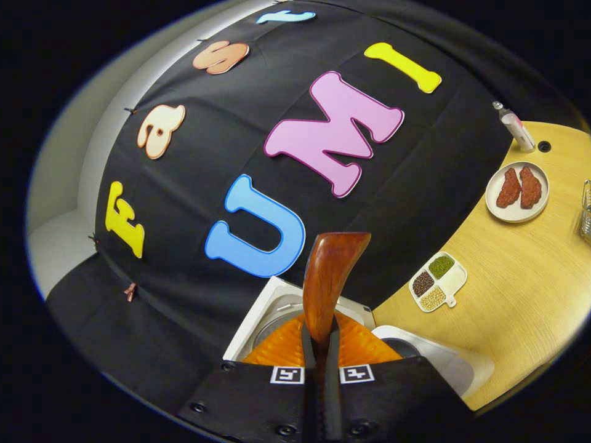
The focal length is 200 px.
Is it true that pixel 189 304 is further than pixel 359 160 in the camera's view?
Yes

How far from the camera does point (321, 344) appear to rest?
0.094 metres

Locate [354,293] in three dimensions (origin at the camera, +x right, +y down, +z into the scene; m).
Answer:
(0.202, 0.290, 0.629)

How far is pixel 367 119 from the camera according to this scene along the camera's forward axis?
46.7 cm

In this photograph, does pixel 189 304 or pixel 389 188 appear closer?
pixel 389 188

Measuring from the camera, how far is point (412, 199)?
524mm

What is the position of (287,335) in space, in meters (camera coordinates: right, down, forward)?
(-0.007, 0.077, 0.099)

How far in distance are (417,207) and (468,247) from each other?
0.222m

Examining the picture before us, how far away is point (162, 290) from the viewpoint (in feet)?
2.066

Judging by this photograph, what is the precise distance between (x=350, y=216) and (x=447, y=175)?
1.221 feet

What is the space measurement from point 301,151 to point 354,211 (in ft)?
0.817

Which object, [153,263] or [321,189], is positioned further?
[153,263]

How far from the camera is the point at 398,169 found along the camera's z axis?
19.82 inches

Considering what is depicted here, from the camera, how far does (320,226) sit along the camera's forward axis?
0.582 meters

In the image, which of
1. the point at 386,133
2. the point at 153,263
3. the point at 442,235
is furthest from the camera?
the point at 153,263

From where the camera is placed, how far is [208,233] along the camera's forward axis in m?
0.619

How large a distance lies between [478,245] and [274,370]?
54.2 centimetres

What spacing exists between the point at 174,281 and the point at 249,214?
1.460 feet

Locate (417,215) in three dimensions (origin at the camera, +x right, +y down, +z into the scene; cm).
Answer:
(38.2, -2.6, 53.7)

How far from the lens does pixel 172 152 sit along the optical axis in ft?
1.810

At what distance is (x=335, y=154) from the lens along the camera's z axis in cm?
51.8

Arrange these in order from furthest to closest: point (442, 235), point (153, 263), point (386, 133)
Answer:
point (153, 263), point (442, 235), point (386, 133)

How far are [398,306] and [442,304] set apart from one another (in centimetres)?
16.8
